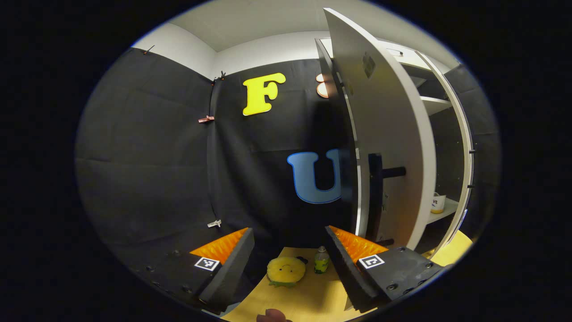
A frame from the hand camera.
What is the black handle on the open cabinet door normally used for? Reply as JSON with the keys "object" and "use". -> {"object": "black door handle", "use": "pulling the cabinet door open or pushing it closed"}
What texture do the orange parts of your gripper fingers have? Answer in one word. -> Ridged
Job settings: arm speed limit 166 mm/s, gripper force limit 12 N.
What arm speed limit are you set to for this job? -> My arm speed limit is 166 mm/s.
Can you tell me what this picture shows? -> A fisheye view past two gripper fingers shows a table with a yellow plush-like object and a small bottle, a black-draped wall with large letters, and a cabinet with its door open.
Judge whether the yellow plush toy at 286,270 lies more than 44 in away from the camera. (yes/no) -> no
